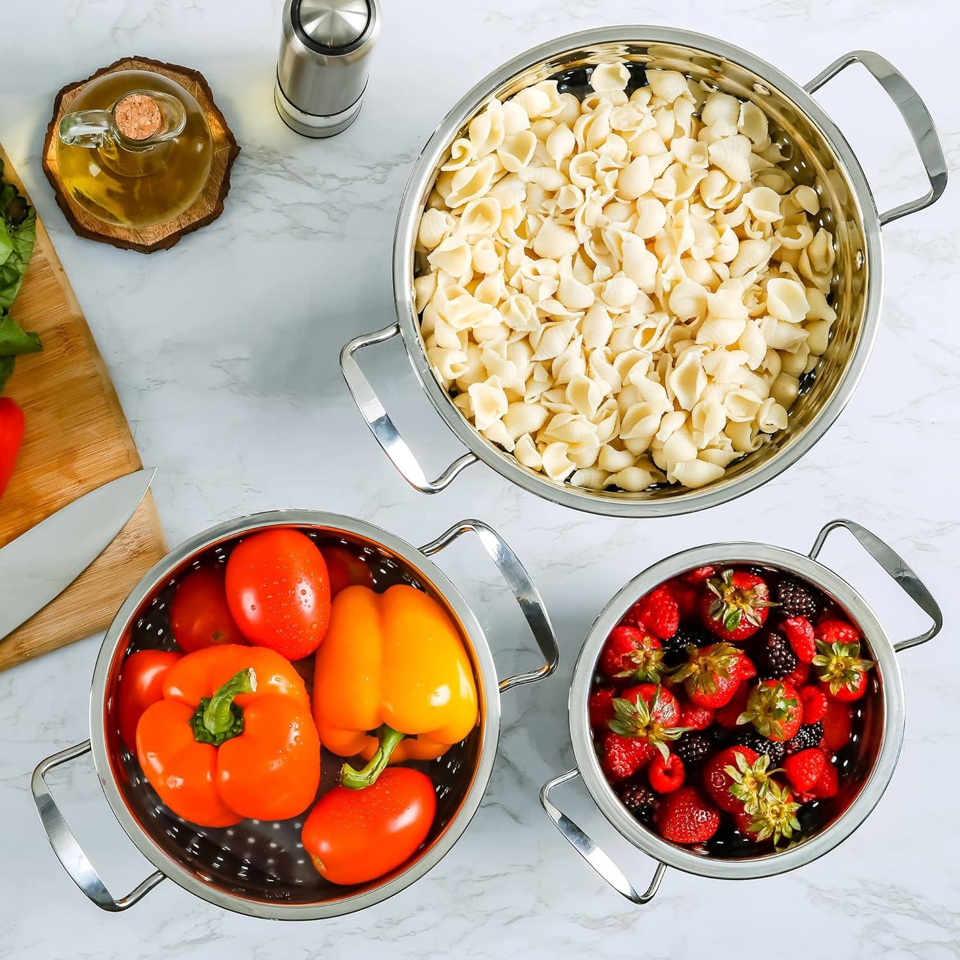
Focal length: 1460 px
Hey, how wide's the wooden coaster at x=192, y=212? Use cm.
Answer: about 10 centimetres
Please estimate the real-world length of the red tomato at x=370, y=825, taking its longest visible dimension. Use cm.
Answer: about 7 centimetres
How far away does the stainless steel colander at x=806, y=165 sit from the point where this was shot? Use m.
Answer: about 0.75 metres
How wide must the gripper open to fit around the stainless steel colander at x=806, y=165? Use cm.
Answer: about 24 centimetres
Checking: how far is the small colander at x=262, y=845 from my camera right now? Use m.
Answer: about 0.76 metres
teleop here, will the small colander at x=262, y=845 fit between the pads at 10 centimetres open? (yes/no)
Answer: no
